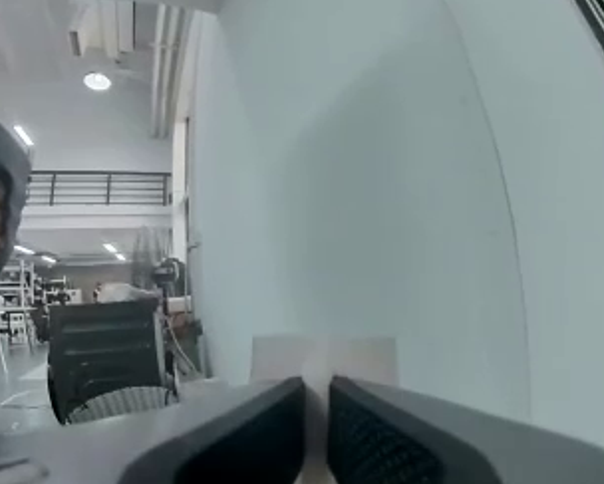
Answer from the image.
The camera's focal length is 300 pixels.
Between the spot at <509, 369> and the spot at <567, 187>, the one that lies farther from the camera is the spot at <509, 369>.
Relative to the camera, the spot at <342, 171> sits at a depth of 42.4 centimetres.
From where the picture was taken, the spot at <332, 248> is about 45.1 centimetres away.
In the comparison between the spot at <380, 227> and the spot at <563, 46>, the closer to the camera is the spot at <563, 46>.
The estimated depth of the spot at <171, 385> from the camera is 123.6 centimetres.
